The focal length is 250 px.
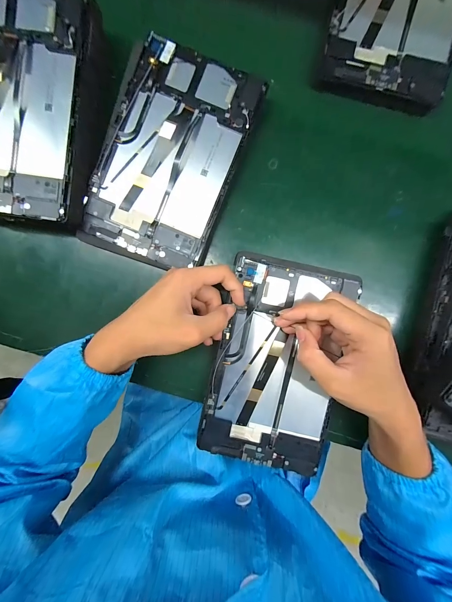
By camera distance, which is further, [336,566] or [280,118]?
[280,118]

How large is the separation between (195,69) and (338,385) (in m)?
0.380

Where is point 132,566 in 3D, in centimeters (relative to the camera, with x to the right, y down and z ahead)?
(-7.6, 21.6, 20.5)

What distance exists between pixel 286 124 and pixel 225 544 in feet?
1.508

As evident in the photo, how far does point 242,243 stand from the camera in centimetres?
32.6

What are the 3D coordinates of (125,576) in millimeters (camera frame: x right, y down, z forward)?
(-79, 217, 199)

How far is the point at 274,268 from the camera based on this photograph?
0.302 m

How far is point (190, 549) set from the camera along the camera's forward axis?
23.0 centimetres

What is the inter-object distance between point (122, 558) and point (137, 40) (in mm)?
530

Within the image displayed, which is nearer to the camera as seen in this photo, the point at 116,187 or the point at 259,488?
the point at 116,187

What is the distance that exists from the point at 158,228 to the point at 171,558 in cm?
32.5

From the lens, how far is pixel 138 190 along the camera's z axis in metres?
0.302

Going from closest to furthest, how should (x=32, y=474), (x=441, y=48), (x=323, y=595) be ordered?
1. (x=323, y=595)
2. (x=32, y=474)
3. (x=441, y=48)

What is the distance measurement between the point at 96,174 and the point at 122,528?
365mm

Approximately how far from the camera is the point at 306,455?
30.7cm

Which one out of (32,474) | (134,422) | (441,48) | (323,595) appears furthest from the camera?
(134,422)

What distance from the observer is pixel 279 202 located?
32.4 cm

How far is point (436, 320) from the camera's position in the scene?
29.6 centimetres

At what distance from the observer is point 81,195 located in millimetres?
293

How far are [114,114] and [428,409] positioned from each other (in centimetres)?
49.6

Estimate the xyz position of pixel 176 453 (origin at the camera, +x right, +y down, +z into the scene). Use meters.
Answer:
(-0.072, 0.220, 0.364)

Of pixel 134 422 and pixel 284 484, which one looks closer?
pixel 284 484

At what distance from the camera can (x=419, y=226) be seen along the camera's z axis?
314 mm
